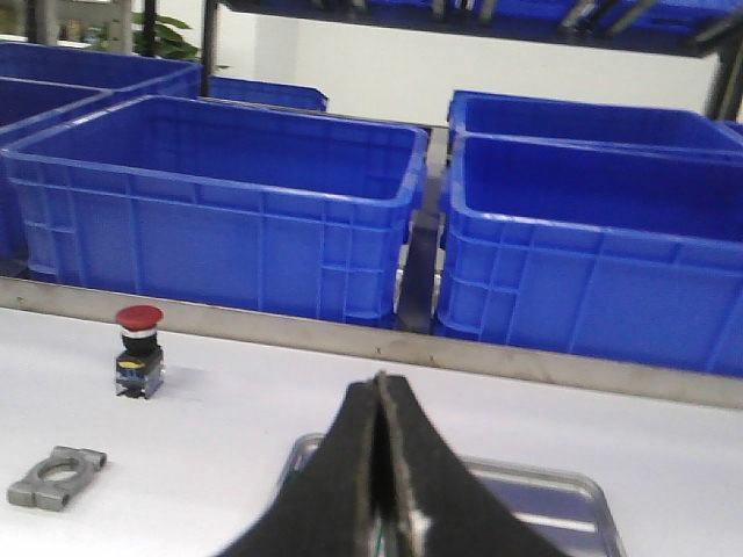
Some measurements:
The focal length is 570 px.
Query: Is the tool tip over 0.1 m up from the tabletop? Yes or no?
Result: yes
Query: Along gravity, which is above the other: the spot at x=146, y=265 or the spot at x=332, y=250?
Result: the spot at x=332, y=250
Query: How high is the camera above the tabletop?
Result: 0.298 m
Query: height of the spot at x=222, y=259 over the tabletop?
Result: 0.087 m
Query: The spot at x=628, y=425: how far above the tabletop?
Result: 0.000 m
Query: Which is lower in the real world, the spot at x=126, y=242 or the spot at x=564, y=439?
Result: the spot at x=564, y=439
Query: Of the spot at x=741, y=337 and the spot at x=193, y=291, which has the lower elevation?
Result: the spot at x=193, y=291
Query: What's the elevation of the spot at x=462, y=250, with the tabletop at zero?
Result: 0.131 m
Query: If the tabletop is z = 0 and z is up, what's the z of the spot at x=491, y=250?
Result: 0.137 m
